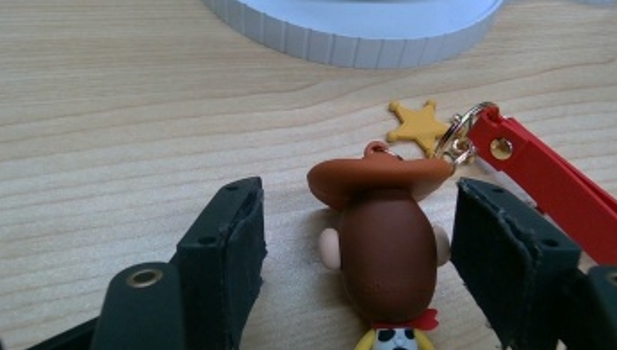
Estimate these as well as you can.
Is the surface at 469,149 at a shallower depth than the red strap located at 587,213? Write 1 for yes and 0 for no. 0
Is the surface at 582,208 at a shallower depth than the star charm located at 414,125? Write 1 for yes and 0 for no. 1
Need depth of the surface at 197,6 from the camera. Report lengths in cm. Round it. 18 cm
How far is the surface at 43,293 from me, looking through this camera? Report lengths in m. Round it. 0.11 m
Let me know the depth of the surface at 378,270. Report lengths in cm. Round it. 9 cm
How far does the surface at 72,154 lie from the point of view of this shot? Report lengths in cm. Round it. 13 cm
